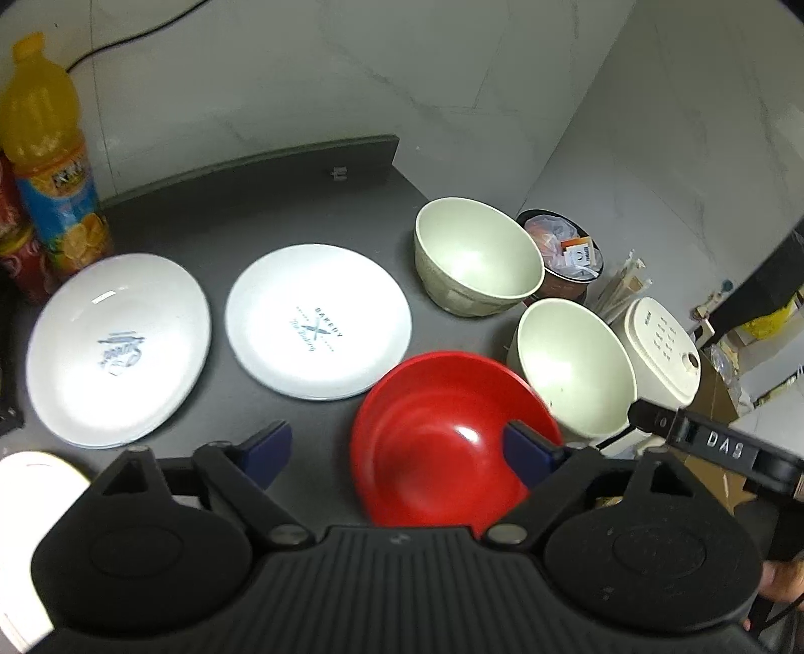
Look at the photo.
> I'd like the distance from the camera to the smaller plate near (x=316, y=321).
35.5 cm
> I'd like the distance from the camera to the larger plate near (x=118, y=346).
28.3 cm
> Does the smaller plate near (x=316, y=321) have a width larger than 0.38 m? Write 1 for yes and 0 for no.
0
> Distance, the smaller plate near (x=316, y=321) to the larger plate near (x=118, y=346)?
19.9 cm
